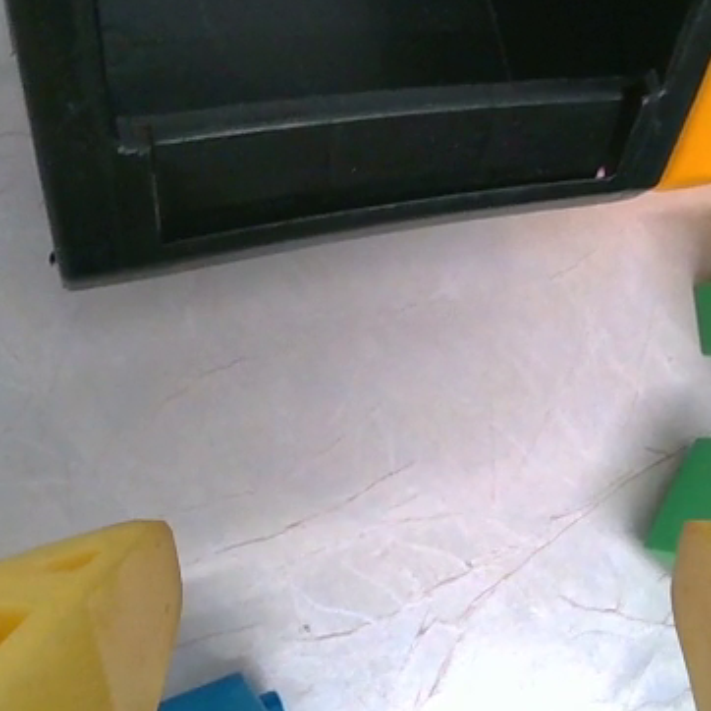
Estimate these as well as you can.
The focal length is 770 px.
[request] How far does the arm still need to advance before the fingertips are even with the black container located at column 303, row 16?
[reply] 0.113 m
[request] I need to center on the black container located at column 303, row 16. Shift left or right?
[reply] left
